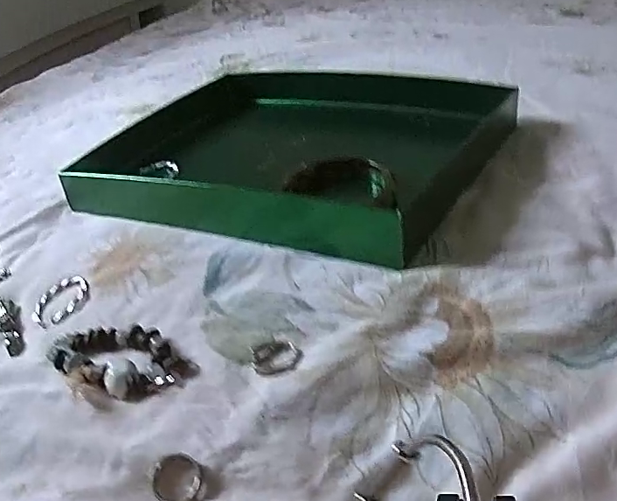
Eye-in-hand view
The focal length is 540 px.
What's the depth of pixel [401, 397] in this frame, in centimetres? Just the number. 19.4
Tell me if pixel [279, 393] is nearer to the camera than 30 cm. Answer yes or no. Yes
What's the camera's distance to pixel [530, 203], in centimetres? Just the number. 29.8
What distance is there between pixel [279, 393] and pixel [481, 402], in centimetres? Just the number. 7.9
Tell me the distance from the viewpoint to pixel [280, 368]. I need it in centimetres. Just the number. 21.9
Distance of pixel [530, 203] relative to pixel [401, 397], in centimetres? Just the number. 16.3
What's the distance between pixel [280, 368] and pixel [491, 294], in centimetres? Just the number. 9.8
